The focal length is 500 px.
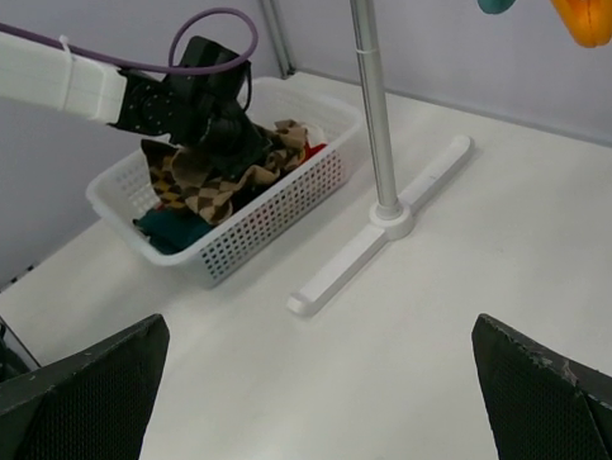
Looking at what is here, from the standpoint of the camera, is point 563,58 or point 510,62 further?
point 510,62

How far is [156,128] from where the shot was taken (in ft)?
1.751

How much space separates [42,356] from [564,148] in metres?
0.769

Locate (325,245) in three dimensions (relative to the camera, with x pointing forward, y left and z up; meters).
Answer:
(0.672, -0.026, -0.021)

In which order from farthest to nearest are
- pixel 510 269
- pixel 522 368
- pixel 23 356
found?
pixel 23 356 → pixel 510 269 → pixel 522 368

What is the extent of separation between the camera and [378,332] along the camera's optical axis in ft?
1.815

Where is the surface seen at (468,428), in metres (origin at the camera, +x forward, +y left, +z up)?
(0.451, -0.153, -0.188)

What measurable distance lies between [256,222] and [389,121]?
0.350 metres

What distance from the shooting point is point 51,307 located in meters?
0.720

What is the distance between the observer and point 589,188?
630 mm

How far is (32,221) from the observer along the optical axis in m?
0.845

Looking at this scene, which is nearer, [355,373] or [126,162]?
[355,373]

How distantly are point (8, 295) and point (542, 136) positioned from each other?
836mm

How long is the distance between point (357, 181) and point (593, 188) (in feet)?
1.052

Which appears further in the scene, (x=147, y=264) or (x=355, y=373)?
(x=147, y=264)

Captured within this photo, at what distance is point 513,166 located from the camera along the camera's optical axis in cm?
69.3

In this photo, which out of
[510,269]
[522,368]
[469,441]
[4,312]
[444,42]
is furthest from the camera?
[444,42]

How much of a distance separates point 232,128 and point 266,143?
7.0 centimetres

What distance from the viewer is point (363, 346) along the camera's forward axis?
54.5 cm

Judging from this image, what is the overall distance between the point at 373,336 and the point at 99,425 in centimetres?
46.8

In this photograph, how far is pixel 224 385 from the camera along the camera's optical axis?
1.814ft

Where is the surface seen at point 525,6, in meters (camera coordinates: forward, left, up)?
(0.670, -0.298, 0.303)

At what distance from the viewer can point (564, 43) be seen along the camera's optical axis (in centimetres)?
66.3
